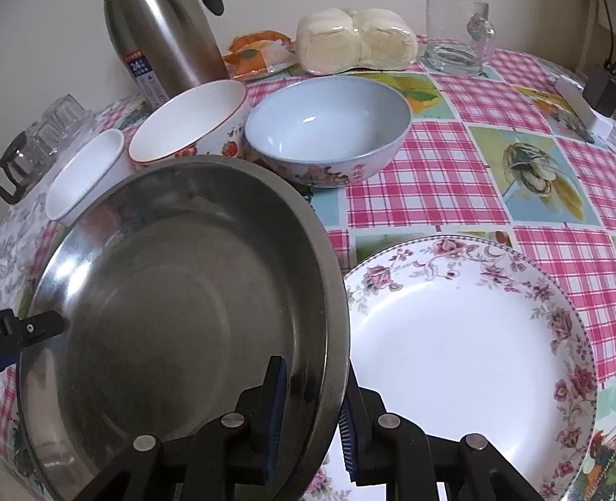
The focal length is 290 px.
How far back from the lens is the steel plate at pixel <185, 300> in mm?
153 mm.
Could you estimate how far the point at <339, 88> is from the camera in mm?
213 mm.
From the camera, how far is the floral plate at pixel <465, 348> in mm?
138 mm.
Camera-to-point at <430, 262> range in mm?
154 mm.
